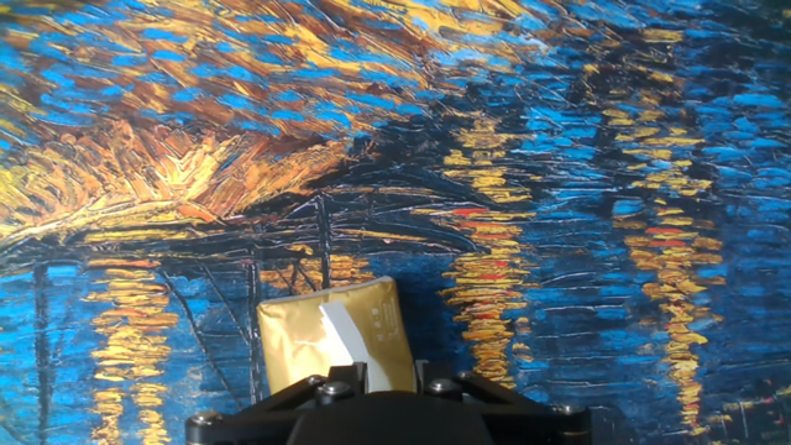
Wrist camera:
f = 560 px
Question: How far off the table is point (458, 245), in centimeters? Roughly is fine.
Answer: 0

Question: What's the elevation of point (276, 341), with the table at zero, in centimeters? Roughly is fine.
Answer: 5

